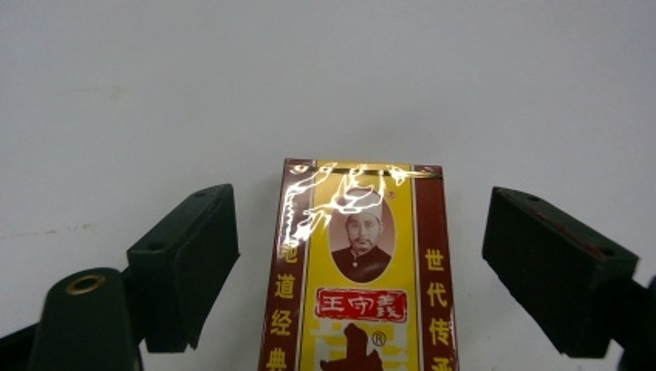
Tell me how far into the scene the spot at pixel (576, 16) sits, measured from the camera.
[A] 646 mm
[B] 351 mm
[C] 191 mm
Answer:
C
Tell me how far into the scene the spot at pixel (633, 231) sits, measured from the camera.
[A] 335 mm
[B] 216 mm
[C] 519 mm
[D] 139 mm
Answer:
D
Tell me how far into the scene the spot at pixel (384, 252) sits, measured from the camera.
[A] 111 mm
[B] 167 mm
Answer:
A
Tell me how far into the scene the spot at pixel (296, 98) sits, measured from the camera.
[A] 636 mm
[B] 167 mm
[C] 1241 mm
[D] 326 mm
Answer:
B
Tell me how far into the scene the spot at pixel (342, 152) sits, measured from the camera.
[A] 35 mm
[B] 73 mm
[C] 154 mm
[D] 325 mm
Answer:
C
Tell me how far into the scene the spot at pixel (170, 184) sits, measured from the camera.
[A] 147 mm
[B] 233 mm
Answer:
A
